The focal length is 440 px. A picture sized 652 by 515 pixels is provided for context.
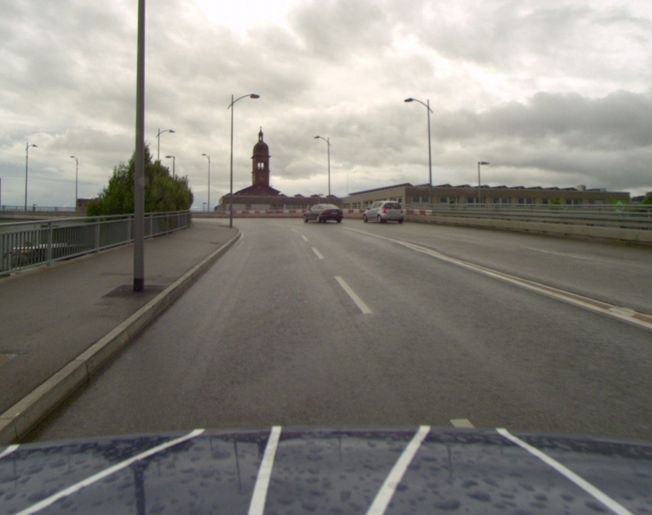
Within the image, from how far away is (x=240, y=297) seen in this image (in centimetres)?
802

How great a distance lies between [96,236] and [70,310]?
5.76 metres

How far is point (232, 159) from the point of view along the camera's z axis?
26.8m

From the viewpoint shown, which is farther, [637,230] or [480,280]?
[637,230]

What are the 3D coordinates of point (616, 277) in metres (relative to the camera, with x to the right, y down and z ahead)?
(5.88, 0.36, 9.86)

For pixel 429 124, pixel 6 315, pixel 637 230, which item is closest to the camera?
pixel 6 315

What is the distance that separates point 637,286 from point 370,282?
4829 millimetres

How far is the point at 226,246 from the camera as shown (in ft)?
52.4

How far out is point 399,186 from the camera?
2806 inches

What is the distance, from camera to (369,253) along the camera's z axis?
1395cm

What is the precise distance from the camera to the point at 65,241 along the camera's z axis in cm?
935

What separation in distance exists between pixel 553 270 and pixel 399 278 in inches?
144

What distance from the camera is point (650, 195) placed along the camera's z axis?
18.2 metres

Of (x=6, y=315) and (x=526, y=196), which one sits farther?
(x=526, y=196)

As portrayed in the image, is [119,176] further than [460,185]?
No

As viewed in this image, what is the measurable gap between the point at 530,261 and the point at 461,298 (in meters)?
5.40

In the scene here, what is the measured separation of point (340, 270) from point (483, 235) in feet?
37.9

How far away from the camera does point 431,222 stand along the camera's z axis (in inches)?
1183

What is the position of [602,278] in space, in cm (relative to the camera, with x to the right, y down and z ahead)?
(561, 37, 983)

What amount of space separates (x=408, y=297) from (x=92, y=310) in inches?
199

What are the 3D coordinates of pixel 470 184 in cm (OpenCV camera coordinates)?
(2349, -1223, 7492)

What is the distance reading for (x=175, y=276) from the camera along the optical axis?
924cm

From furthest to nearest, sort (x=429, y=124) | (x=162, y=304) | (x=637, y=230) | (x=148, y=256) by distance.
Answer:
(x=429, y=124) > (x=637, y=230) > (x=148, y=256) > (x=162, y=304)
